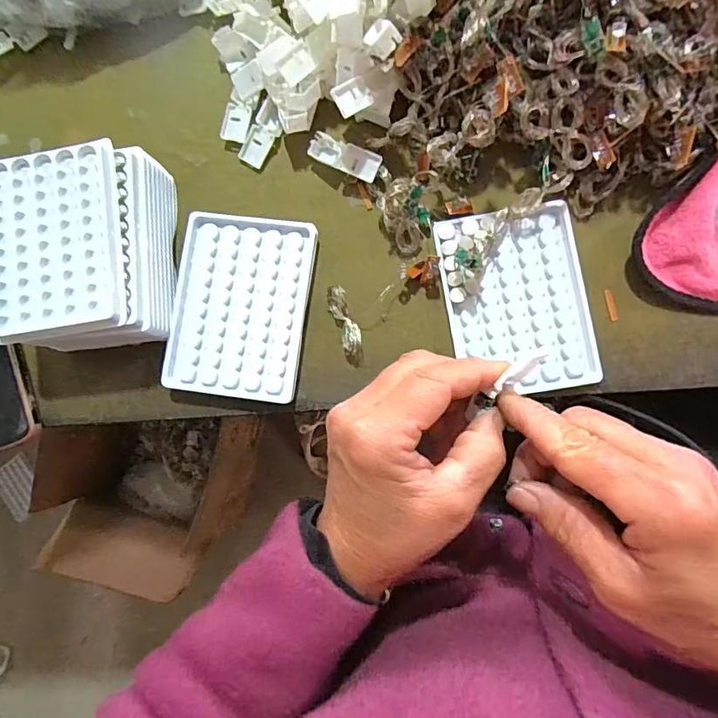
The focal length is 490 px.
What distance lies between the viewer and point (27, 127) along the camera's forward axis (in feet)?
1.258

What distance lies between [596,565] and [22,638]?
4.446 ft

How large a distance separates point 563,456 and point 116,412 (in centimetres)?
29.9

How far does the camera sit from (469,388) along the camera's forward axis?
9.53 inches

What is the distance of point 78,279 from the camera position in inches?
12.40

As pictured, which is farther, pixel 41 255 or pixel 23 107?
pixel 23 107

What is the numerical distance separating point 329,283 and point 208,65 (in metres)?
0.197

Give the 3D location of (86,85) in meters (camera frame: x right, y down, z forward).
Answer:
(-0.215, -0.216, 0.388)

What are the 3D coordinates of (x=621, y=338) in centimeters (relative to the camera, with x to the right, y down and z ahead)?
(18.2, -1.4, 34.6)

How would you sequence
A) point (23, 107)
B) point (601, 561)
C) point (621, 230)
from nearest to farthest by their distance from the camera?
1. point (601, 561)
2. point (621, 230)
3. point (23, 107)

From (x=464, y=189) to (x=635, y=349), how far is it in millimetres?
165

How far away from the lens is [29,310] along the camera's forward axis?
0.314 m

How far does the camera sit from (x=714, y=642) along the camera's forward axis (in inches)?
7.65

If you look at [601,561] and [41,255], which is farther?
[41,255]

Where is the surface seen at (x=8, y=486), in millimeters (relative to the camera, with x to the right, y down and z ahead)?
(-783, 283, 1090)

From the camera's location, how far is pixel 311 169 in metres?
0.369

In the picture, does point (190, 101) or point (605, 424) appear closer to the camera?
point (605, 424)

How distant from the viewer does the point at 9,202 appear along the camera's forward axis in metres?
0.321

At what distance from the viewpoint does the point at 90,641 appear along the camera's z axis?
1108 mm

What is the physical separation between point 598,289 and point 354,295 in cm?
17.2

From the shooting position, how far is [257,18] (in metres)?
0.339

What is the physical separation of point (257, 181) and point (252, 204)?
1.8 cm

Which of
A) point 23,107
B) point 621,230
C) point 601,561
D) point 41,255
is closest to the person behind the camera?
point 601,561
